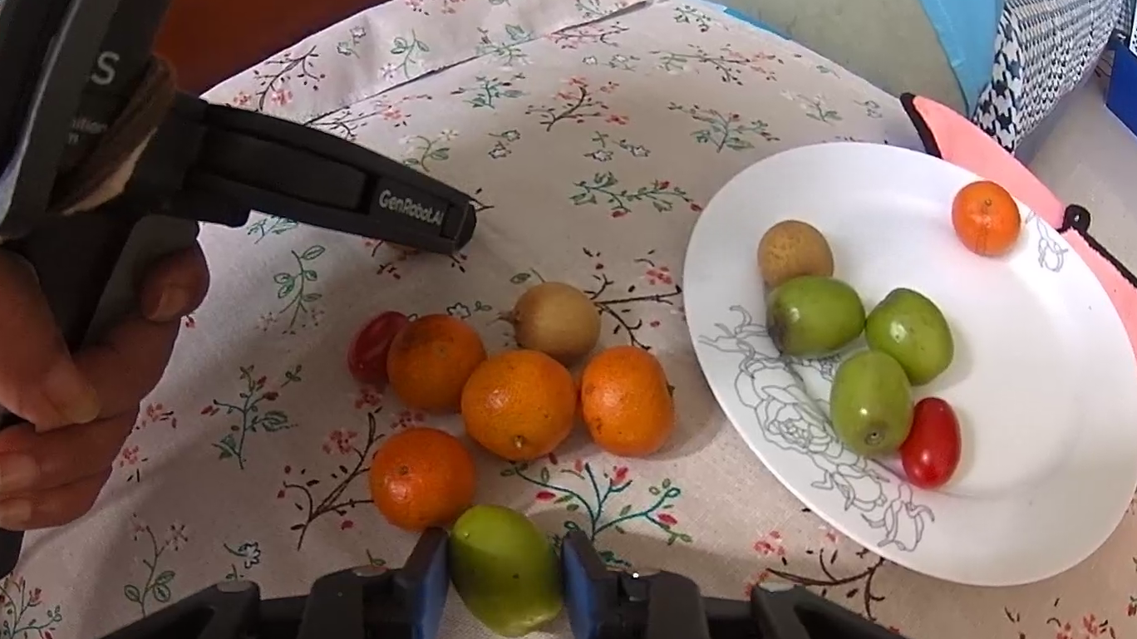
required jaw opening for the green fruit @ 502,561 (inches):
0.9
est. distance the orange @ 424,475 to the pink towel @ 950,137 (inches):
11.7
